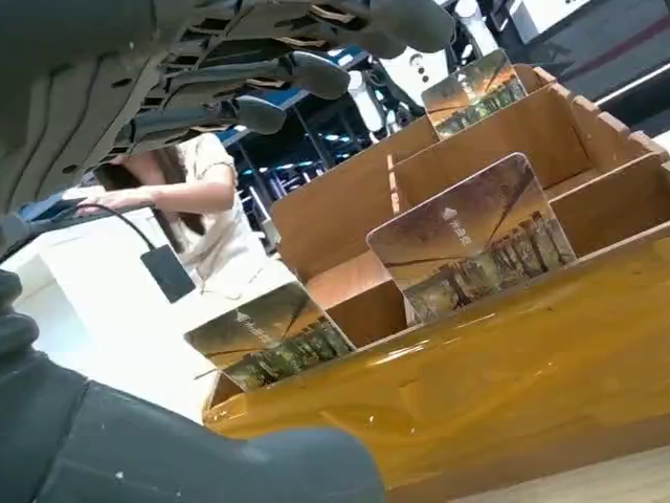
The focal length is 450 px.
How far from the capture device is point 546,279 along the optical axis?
135mm

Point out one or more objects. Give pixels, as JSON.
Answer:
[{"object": "box wall", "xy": [559, 357]}]

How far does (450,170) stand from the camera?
0.863 ft

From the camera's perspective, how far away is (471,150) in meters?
0.261

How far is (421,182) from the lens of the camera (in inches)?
10.40

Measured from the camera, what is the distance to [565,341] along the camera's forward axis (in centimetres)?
13.6

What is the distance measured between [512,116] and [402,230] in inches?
6.15

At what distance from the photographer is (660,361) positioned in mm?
130

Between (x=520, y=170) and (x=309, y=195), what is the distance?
0.620 feet

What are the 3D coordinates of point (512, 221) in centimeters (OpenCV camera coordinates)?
(5.3, -0.9, 13.3)

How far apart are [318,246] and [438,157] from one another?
9.6 centimetres

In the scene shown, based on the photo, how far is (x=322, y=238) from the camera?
302 mm

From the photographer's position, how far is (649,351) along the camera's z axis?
0.130m

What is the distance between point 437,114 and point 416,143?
0.071 ft

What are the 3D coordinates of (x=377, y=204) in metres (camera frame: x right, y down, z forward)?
(0.028, -0.031, 0.301)
